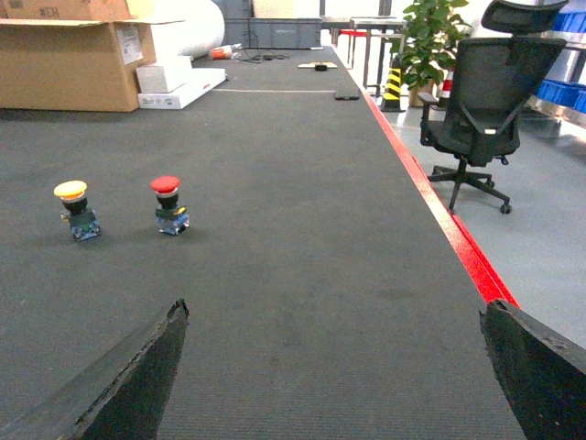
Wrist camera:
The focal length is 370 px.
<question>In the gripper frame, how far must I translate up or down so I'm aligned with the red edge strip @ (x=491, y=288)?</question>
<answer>217 mm down</answer>
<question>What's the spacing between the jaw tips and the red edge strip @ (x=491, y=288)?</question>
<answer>415 mm</answer>
